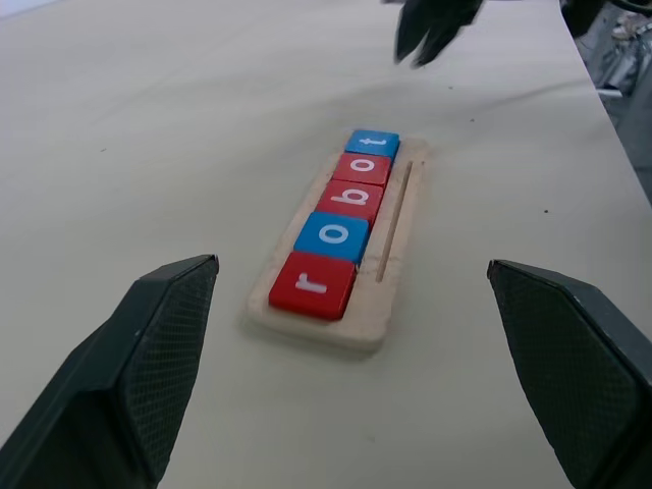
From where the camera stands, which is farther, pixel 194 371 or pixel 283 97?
pixel 283 97

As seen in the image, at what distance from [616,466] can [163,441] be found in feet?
0.24

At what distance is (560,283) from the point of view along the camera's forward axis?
0.07 m

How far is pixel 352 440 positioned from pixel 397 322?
0.175ft

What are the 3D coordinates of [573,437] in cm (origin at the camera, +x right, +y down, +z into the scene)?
(4.3, 3.4, 6.9)

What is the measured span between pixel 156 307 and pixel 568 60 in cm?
47.6

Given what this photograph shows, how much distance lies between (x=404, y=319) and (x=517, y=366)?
0.254 ft

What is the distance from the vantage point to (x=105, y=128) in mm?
316

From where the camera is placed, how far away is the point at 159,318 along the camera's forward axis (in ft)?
0.22

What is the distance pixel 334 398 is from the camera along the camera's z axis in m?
0.14

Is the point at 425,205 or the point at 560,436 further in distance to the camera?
the point at 425,205

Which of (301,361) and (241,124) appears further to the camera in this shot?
(241,124)

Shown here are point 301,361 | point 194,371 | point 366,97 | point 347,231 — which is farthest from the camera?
point 366,97

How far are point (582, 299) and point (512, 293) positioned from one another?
2.1 cm

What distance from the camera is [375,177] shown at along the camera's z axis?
9.02 inches

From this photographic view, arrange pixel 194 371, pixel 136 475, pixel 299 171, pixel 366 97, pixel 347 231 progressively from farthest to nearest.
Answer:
pixel 366 97 → pixel 299 171 → pixel 347 231 → pixel 194 371 → pixel 136 475

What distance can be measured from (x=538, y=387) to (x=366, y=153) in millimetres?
193

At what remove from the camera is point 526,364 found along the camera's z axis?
8.6 centimetres

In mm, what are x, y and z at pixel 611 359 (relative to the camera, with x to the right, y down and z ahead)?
(44, 17, 61)

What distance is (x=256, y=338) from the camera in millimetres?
163

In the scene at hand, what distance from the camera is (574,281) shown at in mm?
77

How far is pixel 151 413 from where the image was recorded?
0.06 meters

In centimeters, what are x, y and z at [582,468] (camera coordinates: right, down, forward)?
(4.3, 3.8, 6.7)
